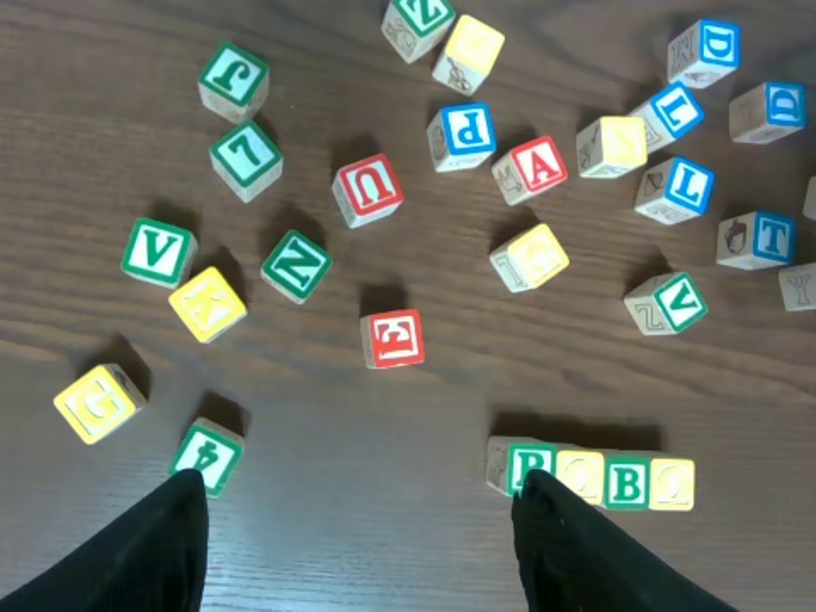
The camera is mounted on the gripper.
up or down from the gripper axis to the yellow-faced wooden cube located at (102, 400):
down
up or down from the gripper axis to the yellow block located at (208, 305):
down
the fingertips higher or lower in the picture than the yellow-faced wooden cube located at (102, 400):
lower
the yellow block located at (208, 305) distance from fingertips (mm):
217
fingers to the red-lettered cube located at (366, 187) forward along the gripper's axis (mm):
241
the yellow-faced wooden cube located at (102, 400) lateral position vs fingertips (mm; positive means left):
+130
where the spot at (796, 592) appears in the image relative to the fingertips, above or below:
below
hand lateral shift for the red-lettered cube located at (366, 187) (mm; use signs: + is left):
-5
